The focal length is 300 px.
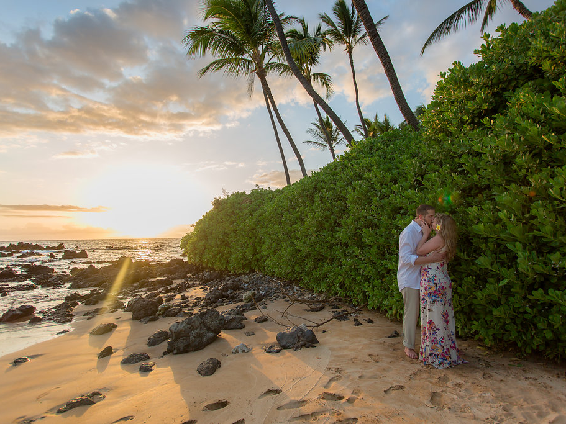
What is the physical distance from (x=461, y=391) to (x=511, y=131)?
3130 millimetres

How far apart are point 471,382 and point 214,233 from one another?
38.1 feet

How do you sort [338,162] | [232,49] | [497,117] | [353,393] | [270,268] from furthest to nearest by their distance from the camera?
[232,49], [270,268], [338,162], [497,117], [353,393]

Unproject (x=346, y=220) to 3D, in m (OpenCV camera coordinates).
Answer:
(1.31, 0.18, 6.14)

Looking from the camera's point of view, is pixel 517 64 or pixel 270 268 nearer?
pixel 517 64

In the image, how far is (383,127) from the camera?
127 feet

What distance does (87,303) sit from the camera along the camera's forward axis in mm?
10018

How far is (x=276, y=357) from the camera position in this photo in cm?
438

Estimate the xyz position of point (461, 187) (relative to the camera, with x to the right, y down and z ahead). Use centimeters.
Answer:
(253, -35, 416)

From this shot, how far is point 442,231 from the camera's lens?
3.65 metres

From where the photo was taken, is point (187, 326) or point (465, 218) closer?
point (465, 218)

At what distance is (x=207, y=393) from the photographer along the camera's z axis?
359cm

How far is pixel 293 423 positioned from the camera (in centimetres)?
282

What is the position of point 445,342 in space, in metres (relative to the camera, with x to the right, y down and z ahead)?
(2.00, 1.61, 3.64)

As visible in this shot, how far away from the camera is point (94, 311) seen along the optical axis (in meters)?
8.79

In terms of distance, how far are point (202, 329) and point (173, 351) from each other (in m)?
0.54

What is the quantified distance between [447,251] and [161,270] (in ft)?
52.0

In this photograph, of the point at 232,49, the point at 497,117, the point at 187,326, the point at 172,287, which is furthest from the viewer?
the point at 232,49

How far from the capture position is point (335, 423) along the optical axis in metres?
2.75

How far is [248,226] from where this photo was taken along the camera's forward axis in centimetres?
1150

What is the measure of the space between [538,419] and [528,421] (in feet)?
0.33

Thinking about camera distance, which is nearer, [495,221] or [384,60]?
[495,221]

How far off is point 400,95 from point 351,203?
178 inches
